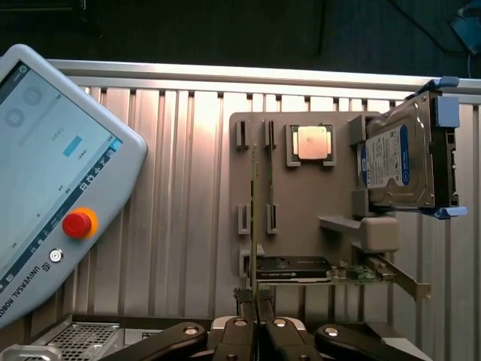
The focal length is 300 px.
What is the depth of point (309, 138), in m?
0.38
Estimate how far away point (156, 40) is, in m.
1.26
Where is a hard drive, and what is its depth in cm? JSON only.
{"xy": [404, 156], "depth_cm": 28.4}
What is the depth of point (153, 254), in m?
0.39
